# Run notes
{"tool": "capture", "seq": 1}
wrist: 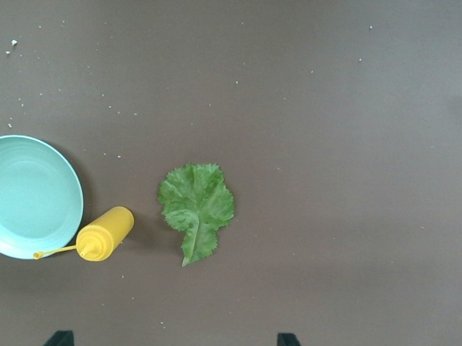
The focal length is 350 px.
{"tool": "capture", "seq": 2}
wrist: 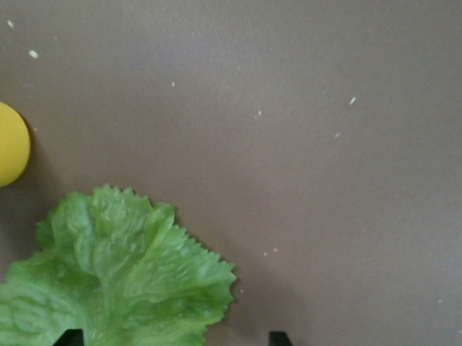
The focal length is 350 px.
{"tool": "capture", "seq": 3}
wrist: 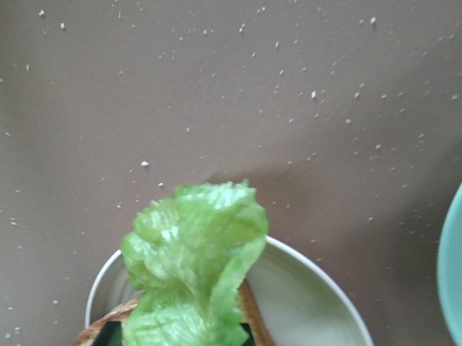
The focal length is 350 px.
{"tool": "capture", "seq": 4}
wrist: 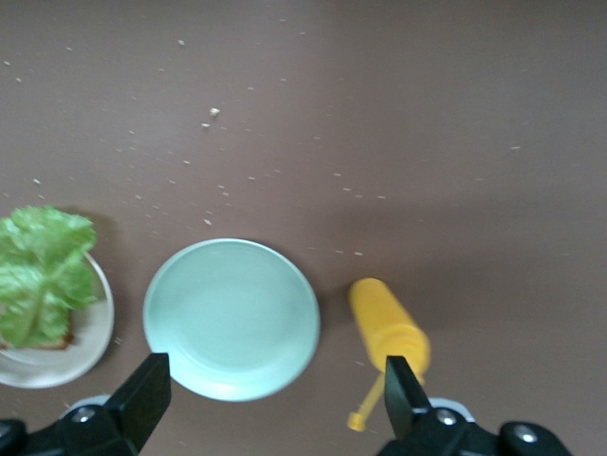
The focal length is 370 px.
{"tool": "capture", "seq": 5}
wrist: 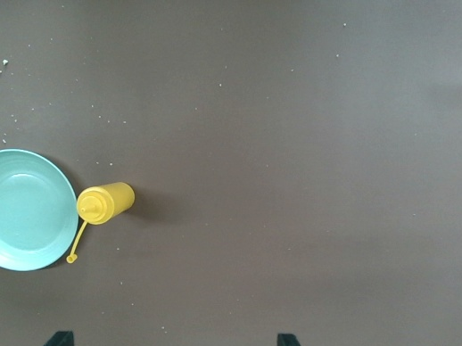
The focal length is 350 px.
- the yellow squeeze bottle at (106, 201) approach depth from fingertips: 10.6 inches
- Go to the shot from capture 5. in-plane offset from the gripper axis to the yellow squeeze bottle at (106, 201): 4.1 inches left, 1.8 inches up
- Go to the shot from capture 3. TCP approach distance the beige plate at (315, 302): 1.6 inches
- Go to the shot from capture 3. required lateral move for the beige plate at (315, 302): right
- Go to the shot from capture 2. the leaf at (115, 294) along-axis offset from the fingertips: 0.5 inches
